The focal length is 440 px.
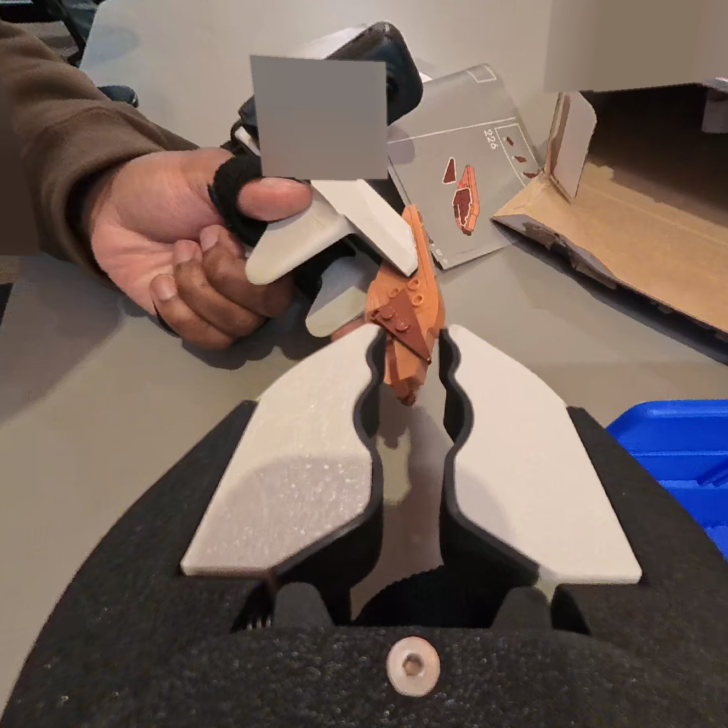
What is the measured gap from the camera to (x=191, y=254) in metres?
0.224

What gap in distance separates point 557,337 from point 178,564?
23.4 centimetres

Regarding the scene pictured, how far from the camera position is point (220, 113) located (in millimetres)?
413

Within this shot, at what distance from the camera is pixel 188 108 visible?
1.390 feet

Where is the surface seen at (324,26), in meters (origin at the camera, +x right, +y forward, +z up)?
(-0.038, 0.484, 0.368)

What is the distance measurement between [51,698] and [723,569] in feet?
0.288

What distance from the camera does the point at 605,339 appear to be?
0.243 meters

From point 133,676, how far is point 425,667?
3.4 centimetres

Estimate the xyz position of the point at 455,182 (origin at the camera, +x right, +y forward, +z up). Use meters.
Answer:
(0.067, 0.305, 0.128)

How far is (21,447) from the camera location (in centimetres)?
26.0

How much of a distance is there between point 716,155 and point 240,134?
0.342 m

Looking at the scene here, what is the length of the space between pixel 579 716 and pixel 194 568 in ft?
0.170

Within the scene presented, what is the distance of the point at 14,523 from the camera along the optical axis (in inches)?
9.36

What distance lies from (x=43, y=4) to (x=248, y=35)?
0.177 m

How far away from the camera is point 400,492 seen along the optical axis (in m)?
0.216

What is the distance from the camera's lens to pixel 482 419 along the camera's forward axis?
8.9cm

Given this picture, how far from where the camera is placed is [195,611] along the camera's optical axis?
61mm

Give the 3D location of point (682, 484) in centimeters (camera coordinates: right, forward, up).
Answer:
(11.8, 15.0, -4.5)
